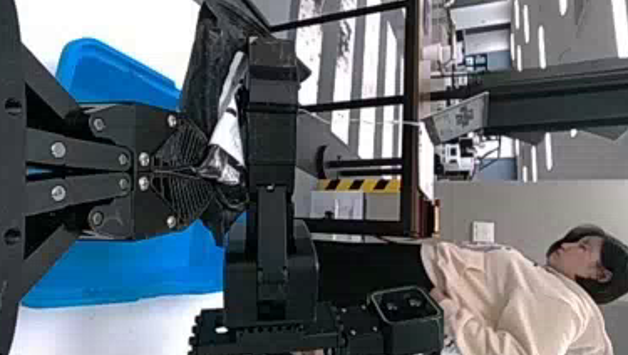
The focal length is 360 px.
Depth check: which is nearer the camera, the point at 391,186 or the point at 610,67?
the point at 610,67
Compare the point at 329,186 with the point at 283,2: which one is closer to the camera?
the point at 283,2
Is the point at 446,213 more than 100cm from where the picture was taken? Yes or no?
yes
Can you estimate how far the point at 446,213 is from the point at 329,186? (in centimeters)
87cm
Is the point at 238,241 more than 10cm from where the picture was taken? Yes or no?
yes
